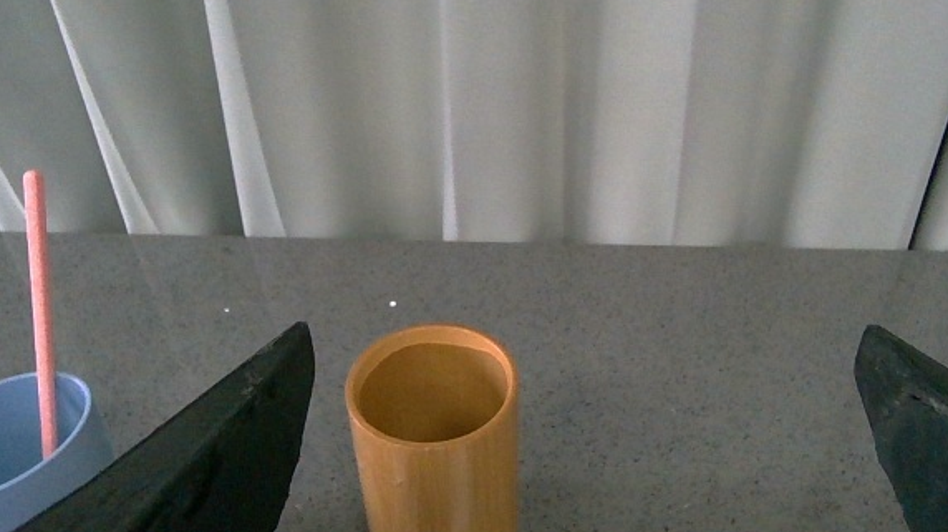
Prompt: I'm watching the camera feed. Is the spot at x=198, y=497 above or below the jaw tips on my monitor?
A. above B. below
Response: B. below

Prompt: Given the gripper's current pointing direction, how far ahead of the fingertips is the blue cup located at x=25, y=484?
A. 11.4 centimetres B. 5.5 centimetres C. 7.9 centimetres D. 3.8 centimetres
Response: A. 11.4 centimetres

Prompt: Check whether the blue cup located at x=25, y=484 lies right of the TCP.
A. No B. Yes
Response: A. No

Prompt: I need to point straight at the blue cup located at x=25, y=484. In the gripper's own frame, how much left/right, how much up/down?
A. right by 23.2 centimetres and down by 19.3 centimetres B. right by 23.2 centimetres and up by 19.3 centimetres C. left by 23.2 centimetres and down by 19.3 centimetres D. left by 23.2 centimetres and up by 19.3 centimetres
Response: C. left by 23.2 centimetres and down by 19.3 centimetres

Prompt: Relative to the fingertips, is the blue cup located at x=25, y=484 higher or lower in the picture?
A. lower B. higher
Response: A. lower

